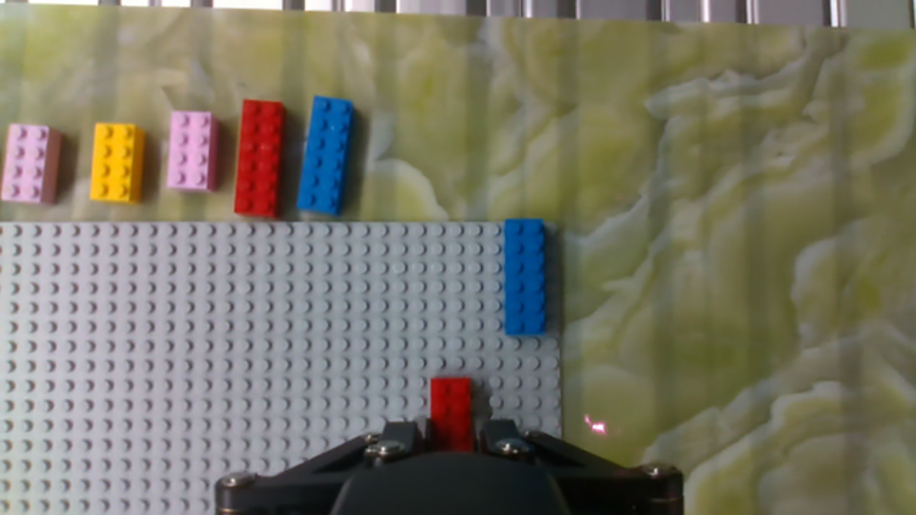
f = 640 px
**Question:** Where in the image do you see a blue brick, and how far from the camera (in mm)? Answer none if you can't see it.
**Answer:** (525, 276), 264 mm

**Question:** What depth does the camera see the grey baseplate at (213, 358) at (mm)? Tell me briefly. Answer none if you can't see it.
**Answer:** Looks like 266 mm.

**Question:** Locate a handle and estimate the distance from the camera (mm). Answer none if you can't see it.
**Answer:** none

